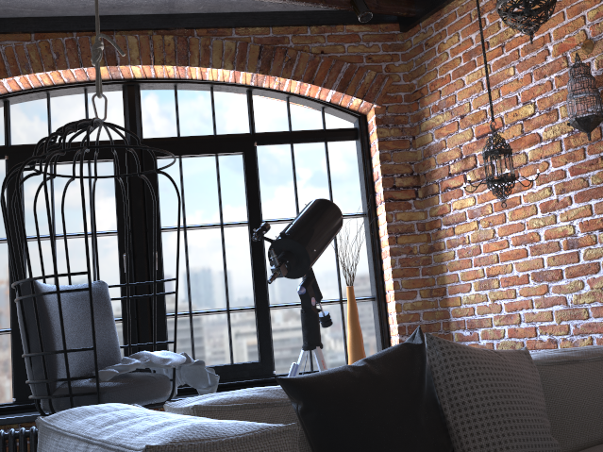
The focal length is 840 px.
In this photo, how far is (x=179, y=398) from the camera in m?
4.61

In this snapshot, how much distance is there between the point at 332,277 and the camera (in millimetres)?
42639

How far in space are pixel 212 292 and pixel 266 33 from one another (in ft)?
124

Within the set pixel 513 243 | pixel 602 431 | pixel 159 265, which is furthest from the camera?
pixel 159 265

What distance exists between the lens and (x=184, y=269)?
42418 millimetres

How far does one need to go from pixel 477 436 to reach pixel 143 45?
349 cm

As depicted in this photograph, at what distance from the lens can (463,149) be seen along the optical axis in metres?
4.63

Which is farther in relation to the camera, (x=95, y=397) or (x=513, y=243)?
(x=513, y=243)

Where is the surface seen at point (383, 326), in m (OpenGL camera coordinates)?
(0.50, -0.60, -5.08)

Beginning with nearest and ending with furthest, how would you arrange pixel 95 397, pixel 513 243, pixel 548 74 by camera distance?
pixel 95 397 → pixel 548 74 → pixel 513 243

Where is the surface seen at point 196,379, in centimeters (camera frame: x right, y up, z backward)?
(-44, -64, -355)

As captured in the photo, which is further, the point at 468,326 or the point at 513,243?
the point at 468,326

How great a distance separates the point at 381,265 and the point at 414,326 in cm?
45

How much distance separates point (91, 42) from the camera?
4838 mm

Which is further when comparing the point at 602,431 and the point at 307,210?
the point at 307,210

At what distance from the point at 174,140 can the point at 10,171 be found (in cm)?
196

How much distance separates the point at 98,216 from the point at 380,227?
3845 centimetres

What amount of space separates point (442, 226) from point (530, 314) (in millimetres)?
868

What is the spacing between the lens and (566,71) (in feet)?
12.8

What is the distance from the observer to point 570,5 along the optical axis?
3857mm

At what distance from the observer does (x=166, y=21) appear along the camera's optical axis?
16.1 feet

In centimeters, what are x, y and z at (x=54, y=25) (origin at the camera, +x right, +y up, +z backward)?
(-142, 115, -482)

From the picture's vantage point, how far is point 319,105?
527 cm
